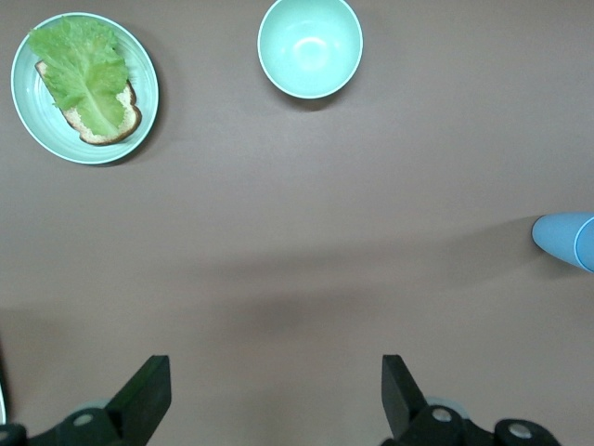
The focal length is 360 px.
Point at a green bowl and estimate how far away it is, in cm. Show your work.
Position in the image: (310, 39)
Opposite edges: (258, 49), (362, 49)
Apparent span = 362 - 258 = 104 px
Real span ≈ 13.4 cm
Distance = focal length · real span / apparent span = 360 · 13.4 / 104 = 46.4 cm
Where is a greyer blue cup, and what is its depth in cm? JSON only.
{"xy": [563, 234], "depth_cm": 46.3}
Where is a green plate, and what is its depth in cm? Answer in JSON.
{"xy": [42, 118], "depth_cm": 50.2}
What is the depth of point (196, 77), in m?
0.508
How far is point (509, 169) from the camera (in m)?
0.532
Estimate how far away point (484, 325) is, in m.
0.568
